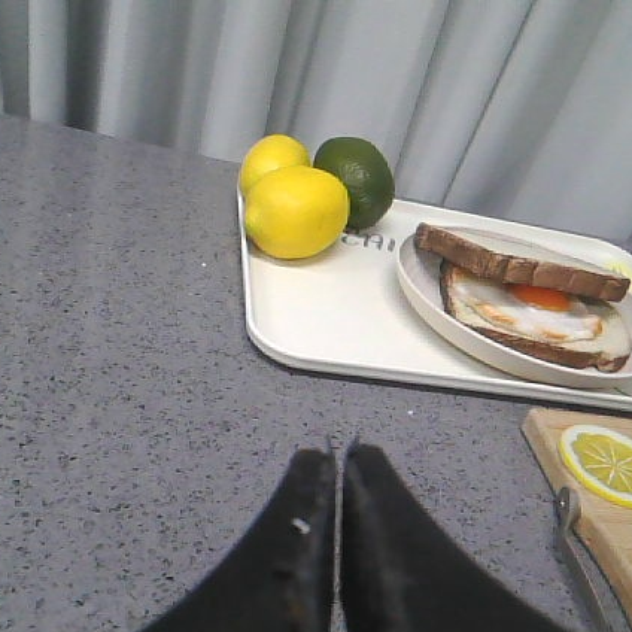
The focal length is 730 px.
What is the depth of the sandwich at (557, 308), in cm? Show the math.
True size: about 14.3 cm
Opposite edges: (439, 268), (628, 332)
Apparent size = sqrt((628 - 439)^2 + (332 - 268)^2) = 200 px
Distance = focal length * true size / apparent size = 730 * 14.3 / 200 = 52.2 cm
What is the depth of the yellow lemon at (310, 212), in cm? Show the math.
True size: about 7.4 cm
Opposite edges: (245, 212), (348, 212)
Apparent size = 348 - 245 = 103 px
Distance = focal length * true size / apparent size = 730 * 7.4 / 103 = 52.4 cm
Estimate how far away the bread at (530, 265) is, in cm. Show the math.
True size: about 15.3 cm
Opposite edges: (416, 237), (627, 290)
Apparent size = sqrt((627 - 416)^2 + (290 - 237)^2) = 218 px
Distance = focal length * true size / apparent size = 730 * 15.3 / 218 = 51.2 cm
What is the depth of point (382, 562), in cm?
8.3
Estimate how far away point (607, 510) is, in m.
0.360
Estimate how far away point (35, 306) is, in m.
0.409
